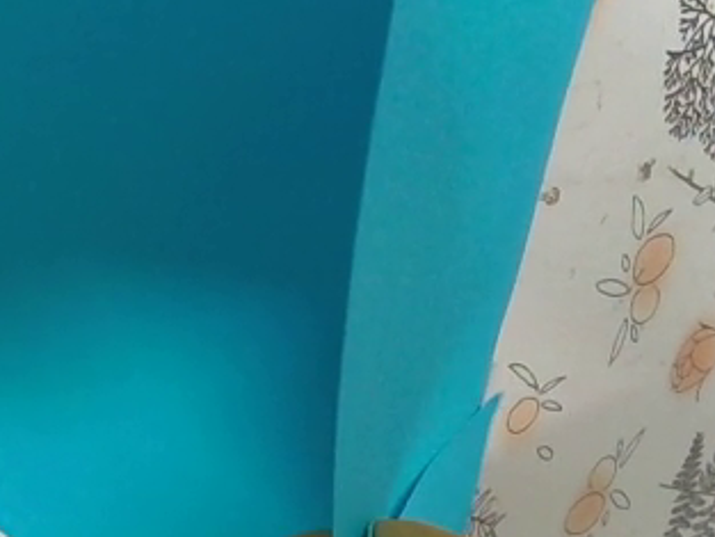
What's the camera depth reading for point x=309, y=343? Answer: 105 mm
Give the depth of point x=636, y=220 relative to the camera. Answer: 177 mm
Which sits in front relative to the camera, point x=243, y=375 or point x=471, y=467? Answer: Point x=243, y=375
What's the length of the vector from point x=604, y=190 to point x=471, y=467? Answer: 57 mm
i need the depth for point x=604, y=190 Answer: 167 mm
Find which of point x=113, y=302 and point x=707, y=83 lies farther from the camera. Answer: Point x=707, y=83
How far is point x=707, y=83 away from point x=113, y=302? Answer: 127 mm
